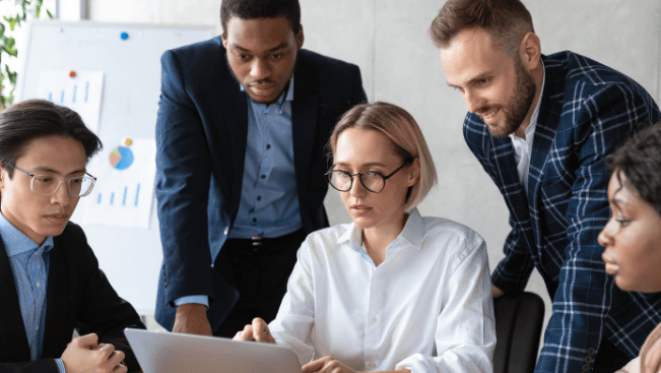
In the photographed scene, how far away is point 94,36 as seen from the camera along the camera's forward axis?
142 inches

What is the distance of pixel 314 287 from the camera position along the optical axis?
2028 millimetres

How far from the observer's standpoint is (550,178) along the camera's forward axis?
1.93m

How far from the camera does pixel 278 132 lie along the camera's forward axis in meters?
2.56

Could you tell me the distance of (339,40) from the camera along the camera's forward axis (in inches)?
157

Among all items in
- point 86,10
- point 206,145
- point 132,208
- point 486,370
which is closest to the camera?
point 486,370

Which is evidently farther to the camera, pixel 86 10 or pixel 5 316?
pixel 86 10

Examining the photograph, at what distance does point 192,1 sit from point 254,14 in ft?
7.13

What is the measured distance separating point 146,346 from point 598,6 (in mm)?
2971

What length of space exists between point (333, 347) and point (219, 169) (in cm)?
81

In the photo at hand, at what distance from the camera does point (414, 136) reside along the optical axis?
2.02 m

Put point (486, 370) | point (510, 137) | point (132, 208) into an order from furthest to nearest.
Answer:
point (132, 208) > point (510, 137) > point (486, 370)

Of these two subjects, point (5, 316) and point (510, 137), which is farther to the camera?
point (510, 137)

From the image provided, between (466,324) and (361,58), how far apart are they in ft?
7.79

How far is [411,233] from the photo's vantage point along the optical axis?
1993mm

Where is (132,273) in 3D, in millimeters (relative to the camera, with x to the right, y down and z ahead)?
(-920, 408, 3460)

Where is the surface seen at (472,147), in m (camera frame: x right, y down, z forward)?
(0.44, -0.12, 2.27)

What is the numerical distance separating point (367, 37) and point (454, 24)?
6.85 ft

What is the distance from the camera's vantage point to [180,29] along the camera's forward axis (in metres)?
3.63

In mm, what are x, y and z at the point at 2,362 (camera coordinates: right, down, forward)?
(-771, 414, 1754)

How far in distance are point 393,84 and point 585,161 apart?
213 centimetres

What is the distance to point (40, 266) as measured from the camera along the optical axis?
1924 mm

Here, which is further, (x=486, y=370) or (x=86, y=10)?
(x=86, y=10)
